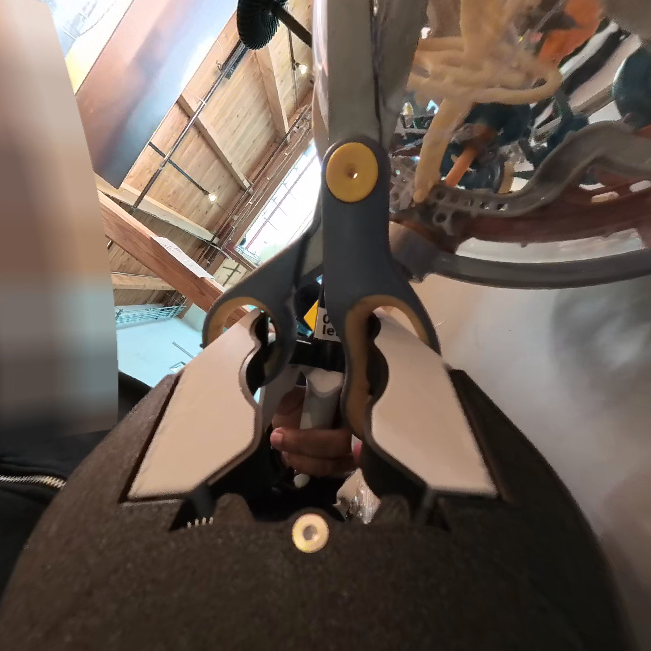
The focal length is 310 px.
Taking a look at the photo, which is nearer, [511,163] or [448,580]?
[448,580]

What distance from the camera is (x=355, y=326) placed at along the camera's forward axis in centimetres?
11.5

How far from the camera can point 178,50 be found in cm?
216.1

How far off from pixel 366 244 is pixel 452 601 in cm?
8.9

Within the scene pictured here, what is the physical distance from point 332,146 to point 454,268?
2.72 inches

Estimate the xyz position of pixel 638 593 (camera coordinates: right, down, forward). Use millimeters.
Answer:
(79, 68, 77)

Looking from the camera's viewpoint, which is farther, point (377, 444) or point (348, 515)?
point (348, 515)

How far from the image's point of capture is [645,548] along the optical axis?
82 millimetres

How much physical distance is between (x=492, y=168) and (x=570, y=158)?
0.076ft

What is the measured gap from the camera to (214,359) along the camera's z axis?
0.320 feet

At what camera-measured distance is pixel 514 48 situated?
8.5cm

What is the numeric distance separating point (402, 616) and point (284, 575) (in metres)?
0.018

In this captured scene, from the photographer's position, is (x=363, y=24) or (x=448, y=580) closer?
(x=448, y=580)

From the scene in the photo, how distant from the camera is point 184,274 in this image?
1983 mm

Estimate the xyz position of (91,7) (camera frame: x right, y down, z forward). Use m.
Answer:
(-1.227, -1.640, 1.660)

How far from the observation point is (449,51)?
88 mm

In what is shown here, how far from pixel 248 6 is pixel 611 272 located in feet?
6.714

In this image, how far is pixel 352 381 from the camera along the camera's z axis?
11.8cm

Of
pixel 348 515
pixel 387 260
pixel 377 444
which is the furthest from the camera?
pixel 348 515

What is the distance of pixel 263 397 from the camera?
0.174 metres

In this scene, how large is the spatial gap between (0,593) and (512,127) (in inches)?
13.93

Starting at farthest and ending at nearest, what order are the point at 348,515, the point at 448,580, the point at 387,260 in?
the point at 348,515 > the point at 387,260 > the point at 448,580

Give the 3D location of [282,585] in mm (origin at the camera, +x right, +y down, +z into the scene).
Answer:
(-7, 39, 44)
